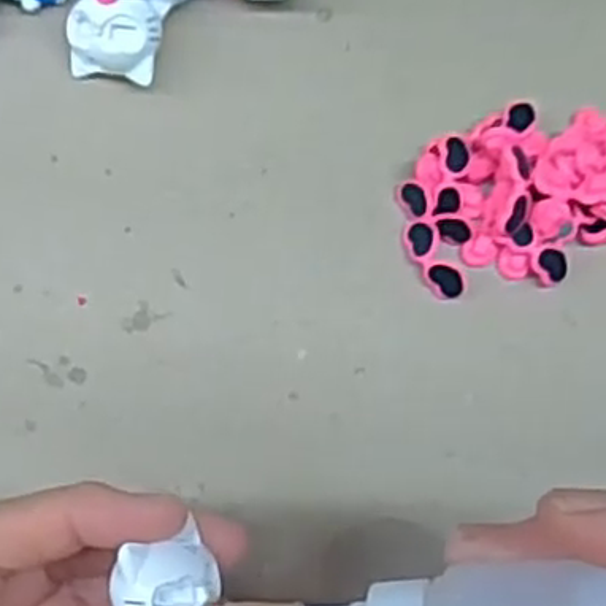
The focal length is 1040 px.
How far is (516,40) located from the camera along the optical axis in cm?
32.7

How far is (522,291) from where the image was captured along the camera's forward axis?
0.305 m

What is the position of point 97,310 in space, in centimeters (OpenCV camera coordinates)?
(-5.6, 0.2, 28.1)

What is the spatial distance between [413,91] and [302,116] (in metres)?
0.034

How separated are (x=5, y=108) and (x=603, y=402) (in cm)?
18.6

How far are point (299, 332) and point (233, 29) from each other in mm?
90

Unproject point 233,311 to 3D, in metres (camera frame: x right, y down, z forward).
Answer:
(-0.019, 0.003, 0.287)

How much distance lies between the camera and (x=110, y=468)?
0.271m

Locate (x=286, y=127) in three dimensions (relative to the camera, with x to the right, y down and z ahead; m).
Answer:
(-0.006, -0.049, 0.305)

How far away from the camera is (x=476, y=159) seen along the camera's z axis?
30.5 centimetres

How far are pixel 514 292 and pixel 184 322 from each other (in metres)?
0.093

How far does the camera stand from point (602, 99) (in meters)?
0.323

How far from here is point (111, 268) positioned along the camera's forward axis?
0.285 meters

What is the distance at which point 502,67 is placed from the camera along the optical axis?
1.060ft

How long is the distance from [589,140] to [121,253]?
0.132 m

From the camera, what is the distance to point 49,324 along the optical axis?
0.277 metres

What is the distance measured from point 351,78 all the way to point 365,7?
2.3cm

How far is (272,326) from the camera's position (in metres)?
0.288
